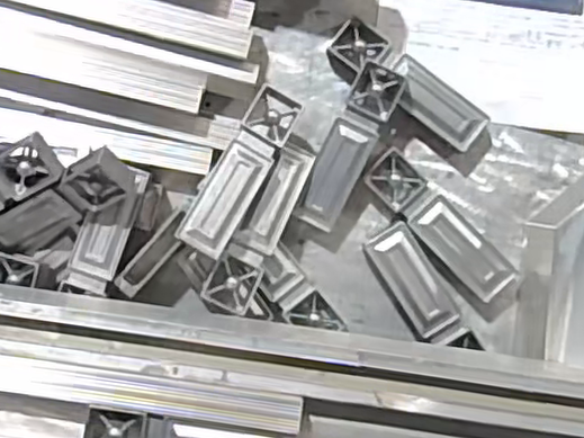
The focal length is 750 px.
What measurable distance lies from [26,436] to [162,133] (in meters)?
0.288

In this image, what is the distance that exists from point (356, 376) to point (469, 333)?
0.166 metres

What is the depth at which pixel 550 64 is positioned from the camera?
0.706 m

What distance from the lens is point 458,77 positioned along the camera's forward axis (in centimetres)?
69.8

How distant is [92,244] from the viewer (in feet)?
2.111

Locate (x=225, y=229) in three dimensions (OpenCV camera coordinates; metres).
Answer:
(-0.056, 0.007, 0.628)

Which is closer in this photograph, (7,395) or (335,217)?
(7,395)

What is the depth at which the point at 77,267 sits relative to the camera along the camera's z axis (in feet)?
2.109

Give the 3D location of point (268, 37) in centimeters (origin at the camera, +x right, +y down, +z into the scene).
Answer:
(-2.3, -17.1, 69.1)

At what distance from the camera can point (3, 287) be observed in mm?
632

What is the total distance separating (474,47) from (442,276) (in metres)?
0.212

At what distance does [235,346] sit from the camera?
0.568 metres

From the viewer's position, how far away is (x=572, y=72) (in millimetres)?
706

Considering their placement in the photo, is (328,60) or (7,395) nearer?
(7,395)

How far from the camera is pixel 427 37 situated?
69.6 cm

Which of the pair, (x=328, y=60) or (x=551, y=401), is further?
(x=328, y=60)

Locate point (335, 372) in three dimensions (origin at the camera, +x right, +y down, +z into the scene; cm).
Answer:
(3.0, 11.0, 57.0)

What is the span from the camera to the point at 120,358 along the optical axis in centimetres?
57.0

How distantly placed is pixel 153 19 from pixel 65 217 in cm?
19.8

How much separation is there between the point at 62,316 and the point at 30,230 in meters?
0.114

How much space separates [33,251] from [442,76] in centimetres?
40.8
